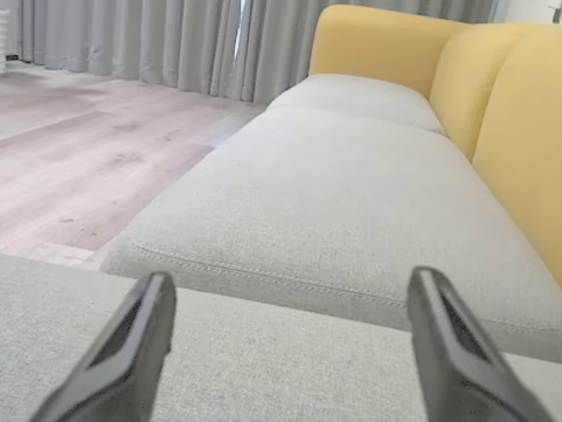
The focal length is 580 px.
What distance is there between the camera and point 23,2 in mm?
3762

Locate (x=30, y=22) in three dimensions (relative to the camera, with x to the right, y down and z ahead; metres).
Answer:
(-1.623, -1.219, 3.796)

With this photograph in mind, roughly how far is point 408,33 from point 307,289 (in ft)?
7.517

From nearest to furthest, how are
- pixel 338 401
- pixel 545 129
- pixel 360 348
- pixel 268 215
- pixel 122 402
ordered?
pixel 122 402 < pixel 338 401 < pixel 360 348 < pixel 268 215 < pixel 545 129

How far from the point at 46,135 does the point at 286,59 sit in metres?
1.799

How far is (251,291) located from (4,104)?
2417 mm

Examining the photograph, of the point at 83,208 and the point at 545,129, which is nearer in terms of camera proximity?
the point at 545,129

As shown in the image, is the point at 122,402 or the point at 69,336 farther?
the point at 69,336

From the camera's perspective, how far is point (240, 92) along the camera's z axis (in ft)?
12.270

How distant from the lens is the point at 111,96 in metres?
3.189

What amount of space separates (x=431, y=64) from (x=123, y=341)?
2756 millimetres

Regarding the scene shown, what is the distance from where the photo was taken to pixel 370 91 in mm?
2169

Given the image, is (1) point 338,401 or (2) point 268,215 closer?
(1) point 338,401

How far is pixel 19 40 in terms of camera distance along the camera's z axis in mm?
3849

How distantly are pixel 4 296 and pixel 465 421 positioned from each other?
0.399m

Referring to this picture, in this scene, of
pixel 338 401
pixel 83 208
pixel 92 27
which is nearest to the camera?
pixel 338 401

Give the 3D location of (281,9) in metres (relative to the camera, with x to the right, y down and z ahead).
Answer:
(0.000, -1.215, 3.561)

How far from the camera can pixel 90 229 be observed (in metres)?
1.476

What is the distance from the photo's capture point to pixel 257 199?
753 mm

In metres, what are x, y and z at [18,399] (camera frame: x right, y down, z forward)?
(-0.140, 0.100, 0.301)

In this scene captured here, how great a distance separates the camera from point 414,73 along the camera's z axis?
2.692m

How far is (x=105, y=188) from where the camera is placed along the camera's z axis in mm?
1770

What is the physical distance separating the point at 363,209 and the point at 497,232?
0.672ft
